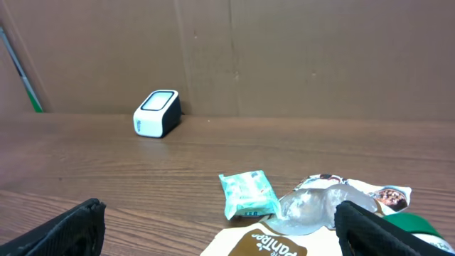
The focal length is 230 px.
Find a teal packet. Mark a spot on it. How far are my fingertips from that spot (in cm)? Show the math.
Where the fingertips would meet: at (225, 211), depth ~ 9.5 cm
Teal packet: at (252, 199), depth ~ 30.6 cm
Forward = object depth - fingertip depth = 30.6 - 9.5 = 21.1 cm
Right of the fingertips ~ 3.5 cm
Down from the fingertips ~ 6.1 cm
Distance = sqrt(forward**2 + right**2 + down**2) = sqrt(21.1**2 + 3.5**2 + 6.1**2) = 22.2 cm
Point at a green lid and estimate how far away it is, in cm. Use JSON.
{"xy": [408, 221], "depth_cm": 22.0}
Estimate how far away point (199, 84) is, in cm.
65.9
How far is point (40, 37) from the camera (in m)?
0.779
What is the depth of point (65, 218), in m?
0.074
